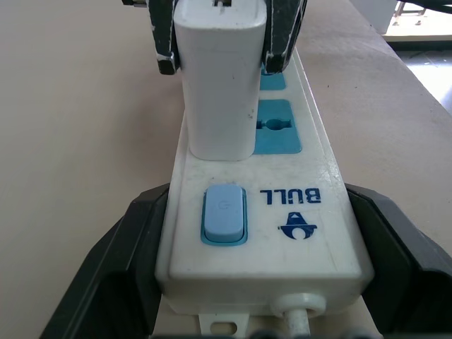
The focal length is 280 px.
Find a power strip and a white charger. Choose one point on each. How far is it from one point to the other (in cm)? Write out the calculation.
Power strip: pixel (263, 234), depth ≈ 7.9 cm
White charger: pixel (220, 77), depth ≈ 7.2 cm
Offset in the image plane ≈ 4.4 cm
Depth offset = 7.9 − 7.2 = 0.7 cm
Distance = √(offset in the image plane² + depth offset²) = √(4.4² + 0.7²) = 4.5 cm
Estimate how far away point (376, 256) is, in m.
0.073
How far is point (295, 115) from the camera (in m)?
0.116
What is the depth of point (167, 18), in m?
0.068
